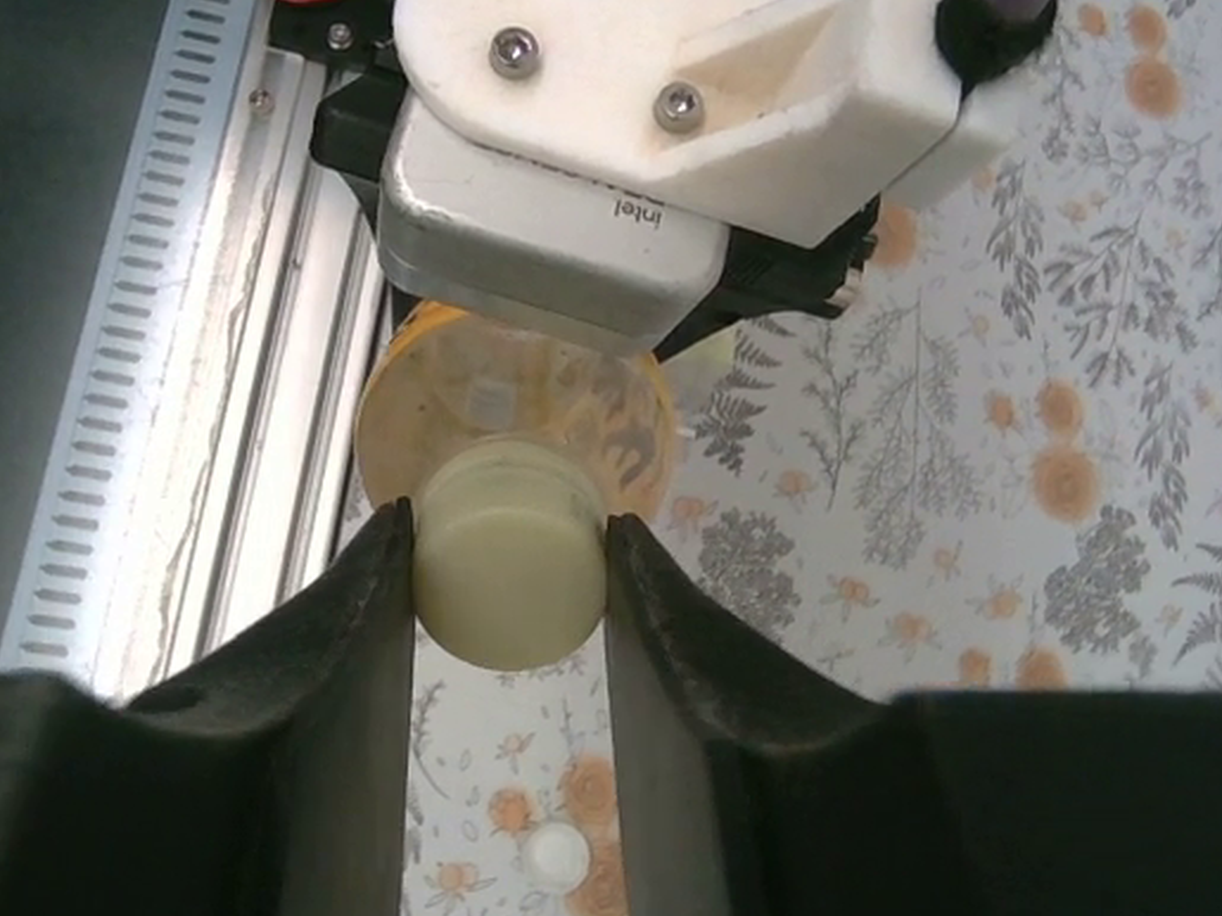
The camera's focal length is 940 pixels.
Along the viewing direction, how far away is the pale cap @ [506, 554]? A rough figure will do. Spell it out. Thirteen centimetres.
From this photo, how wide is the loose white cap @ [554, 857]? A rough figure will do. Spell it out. Three centimetres.
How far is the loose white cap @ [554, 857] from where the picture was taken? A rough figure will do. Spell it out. Forty-three centimetres.
